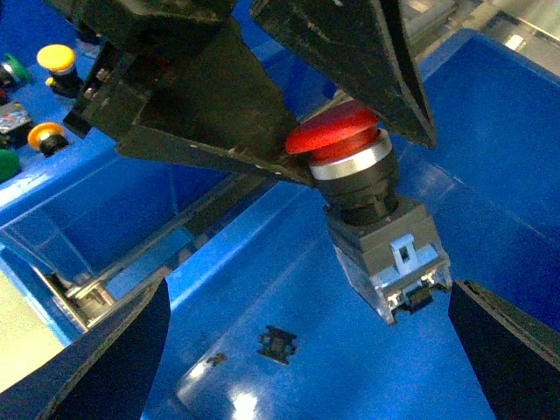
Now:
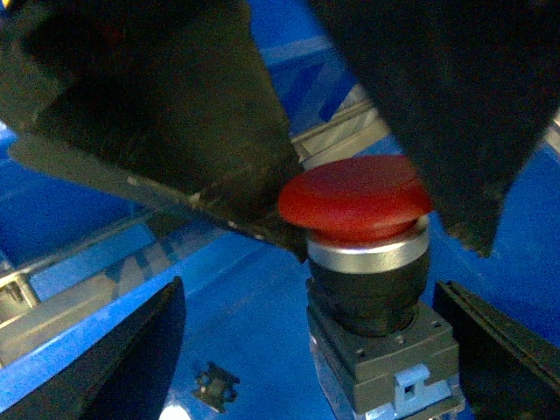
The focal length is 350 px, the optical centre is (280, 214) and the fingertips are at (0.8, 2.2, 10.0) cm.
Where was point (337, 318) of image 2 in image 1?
[346, 219]
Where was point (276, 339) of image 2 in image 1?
[321, 298]
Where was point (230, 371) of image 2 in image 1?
[287, 330]
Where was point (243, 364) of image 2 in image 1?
[297, 323]
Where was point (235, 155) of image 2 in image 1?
[251, 122]
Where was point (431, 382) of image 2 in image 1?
[420, 246]
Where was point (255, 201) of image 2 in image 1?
[270, 150]
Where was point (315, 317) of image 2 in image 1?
[333, 227]
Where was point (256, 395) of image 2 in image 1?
[313, 345]
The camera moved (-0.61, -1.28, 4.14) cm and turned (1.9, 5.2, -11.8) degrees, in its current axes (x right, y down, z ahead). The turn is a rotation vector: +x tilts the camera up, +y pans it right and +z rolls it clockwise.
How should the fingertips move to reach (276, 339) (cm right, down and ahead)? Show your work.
Match in image 1: (321, 298)
Lens distortion: small
Corrected for the turn = (321, 298) rotated by (-1.9, -5.2, 11.8) degrees = (270, 313)
Shift in y = 313 - 339 = -26 px
Pixels from centre = 313 - 214 = 99 px
Depth = (focal length * move down - pixels from centre * move ahead) / shift = (350 * (-1.28) - 99 * 4.14) / (-26) = (-448 - 409.86) / (-26) = -857.86 / (-26) = 33.0 cm
Right of the camera = (x - centre x) * depth / focal length = (276 - 280) * 33.0 / 350 = -0.4 cm
Down from the camera = (y - centre y) * depth / focal length = (339 - 214) * 33.0 / 350 = 11.8 cm
Offset = (right, down, depth) - fingertips = (-0.4, 11.8, 33.0) - (0.8, 2.2, 10.0) = (-1.2, 9.6, 23.0) cm
Would the fingertips close on that exact spot? no
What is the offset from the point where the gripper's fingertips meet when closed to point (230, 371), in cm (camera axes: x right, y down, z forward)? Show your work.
Match in image 1: (287, 330)
Lens distortion: small
Corrected for the turn = (287, 330) rotated by (-1.9, -5.2, 11.8) degrees = (230, 339)
Shift in y = 339 - 371 = -32 px
Pixels from centre = 339 - 214 = 125 px
Depth = (focal length * move down - pixels from centre * move ahead) / shift = (350 * (-1.28) - 125 * 4.14) / (-32) = (-448 - 517.5) / (-32) = -965.5 / (-32) = 30.2 cm
Right of the camera: about -4.3 cm
Down from the camera: about 13.7 cm
Offset = (right, down, depth) - fingertips = (-4.3, 13.7, 30.2) - (0.8, 2.2, 10.0) = (-5.1, 11.5, 20.2) cm
Would the fingertips close on that exact spot? no
